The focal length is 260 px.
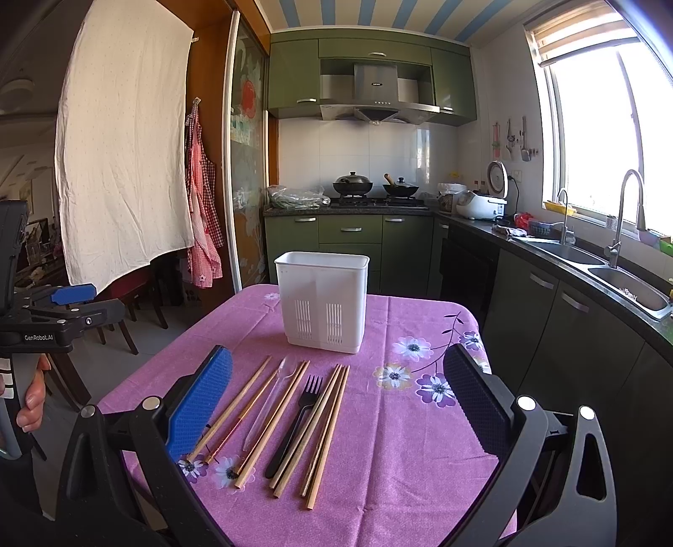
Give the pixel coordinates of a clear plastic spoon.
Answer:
[269,399]

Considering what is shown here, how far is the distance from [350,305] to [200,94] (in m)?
1.508

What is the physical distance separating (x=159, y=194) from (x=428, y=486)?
4.845ft

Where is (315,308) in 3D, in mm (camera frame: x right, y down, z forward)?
(-30, 50, 413)

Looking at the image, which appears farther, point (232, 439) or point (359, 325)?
point (359, 325)

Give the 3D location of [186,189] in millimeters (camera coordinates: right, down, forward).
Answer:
(-792, -472, 1171)

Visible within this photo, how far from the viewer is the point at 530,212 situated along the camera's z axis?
1314 millimetres

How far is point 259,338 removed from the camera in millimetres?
480

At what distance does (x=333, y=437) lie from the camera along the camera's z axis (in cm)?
27.4

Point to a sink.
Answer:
(622, 286)

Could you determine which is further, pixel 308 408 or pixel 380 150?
pixel 380 150

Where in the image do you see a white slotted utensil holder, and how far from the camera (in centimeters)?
[322, 301], 40.4 centimeters

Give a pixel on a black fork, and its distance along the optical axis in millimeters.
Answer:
[294,425], 287 millimeters

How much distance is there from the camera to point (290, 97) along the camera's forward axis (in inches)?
65.39

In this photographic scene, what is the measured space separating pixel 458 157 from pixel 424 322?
7.498ft

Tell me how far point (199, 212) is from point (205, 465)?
125.8 centimetres

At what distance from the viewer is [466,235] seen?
1.305 meters

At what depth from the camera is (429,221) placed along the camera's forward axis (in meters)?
1.840

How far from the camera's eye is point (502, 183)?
1351 mm

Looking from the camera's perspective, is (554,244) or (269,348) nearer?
(269,348)

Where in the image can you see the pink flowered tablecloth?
(403, 420)

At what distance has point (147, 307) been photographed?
6.672ft
